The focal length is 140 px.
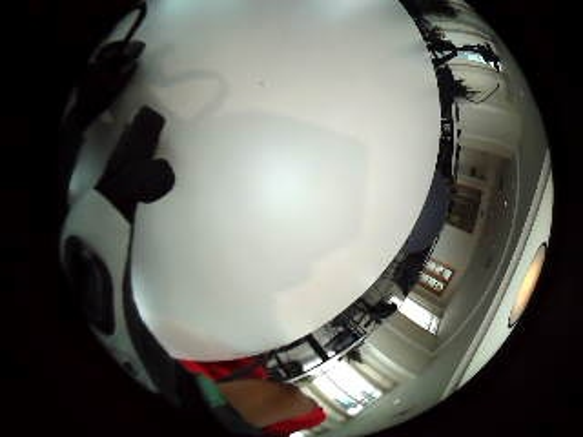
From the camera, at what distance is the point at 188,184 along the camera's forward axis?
0.059 metres

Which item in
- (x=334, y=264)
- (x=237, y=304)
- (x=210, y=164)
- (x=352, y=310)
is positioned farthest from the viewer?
(x=352, y=310)

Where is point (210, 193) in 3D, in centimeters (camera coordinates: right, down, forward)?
(-4.5, -0.9, 6.5)

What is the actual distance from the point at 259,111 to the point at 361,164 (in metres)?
0.088

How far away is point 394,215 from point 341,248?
0.353ft

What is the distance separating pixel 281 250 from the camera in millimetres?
94

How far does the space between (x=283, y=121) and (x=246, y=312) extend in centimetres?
14.6

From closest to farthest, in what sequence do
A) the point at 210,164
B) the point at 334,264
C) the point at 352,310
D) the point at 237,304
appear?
1. the point at 210,164
2. the point at 237,304
3. the point at 334,264
4. the point at 352,310

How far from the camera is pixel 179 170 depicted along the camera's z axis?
0.054 m

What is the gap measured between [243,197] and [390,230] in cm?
19.8

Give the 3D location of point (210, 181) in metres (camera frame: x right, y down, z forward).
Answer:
(-0.045, -0.015, 0.064)

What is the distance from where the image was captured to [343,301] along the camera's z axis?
0.554 feet

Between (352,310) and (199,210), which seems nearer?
(199,210)

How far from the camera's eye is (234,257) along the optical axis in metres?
0.081

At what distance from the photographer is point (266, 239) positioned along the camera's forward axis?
87mm

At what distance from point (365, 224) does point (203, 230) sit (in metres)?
0.140

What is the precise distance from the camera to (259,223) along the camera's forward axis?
0.082m

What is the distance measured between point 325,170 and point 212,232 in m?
0.082

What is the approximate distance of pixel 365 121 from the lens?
0.094m

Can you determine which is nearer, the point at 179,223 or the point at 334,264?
the point at 179,223

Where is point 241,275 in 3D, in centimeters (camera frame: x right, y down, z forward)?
(-3.8, 4.6, 8.6)

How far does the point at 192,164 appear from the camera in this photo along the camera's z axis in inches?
2.22

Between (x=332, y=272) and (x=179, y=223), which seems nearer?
(x=179, y=223)
